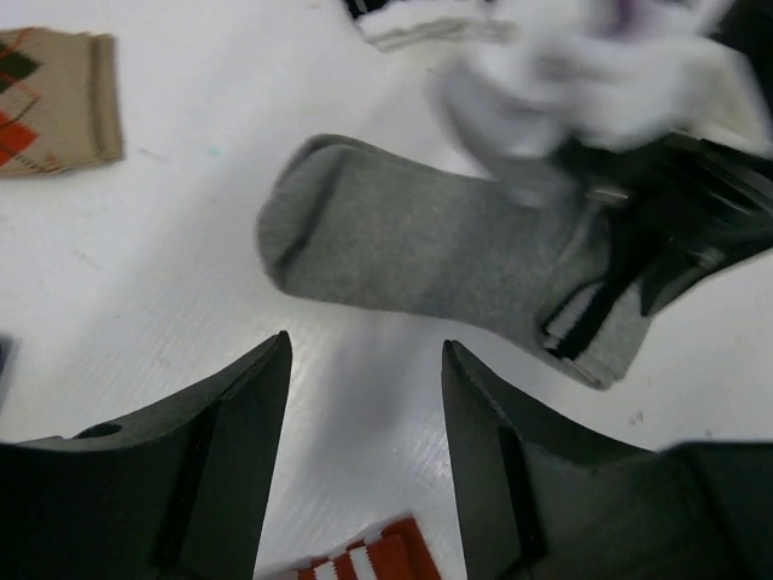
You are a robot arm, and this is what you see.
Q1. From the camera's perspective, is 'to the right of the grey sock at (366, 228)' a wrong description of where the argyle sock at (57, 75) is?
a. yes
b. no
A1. a

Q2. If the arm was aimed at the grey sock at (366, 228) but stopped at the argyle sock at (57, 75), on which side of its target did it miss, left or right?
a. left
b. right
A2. a

